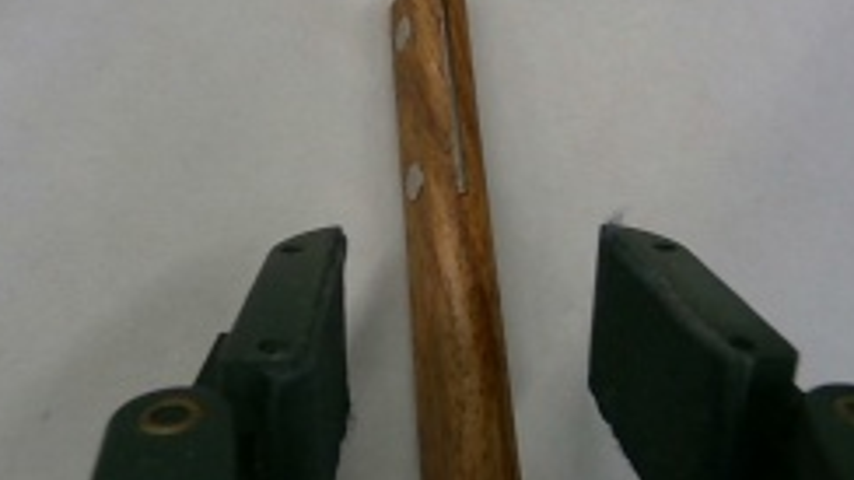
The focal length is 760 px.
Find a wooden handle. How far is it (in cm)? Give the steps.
Pixel: (456, 324)
Edges: (411, 287), (494, 278)
Span in pixels = sqrt((494 - 411)**2 + (287 - 278)**2) = 83 px
Actual span ~ 1.3 cm
Depth = focal length * actual span / span in pixels = 760 * 1.3 / 83 = 11.9 cm
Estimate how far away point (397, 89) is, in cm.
12.9
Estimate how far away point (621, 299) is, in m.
0.091
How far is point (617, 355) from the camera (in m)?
0.093
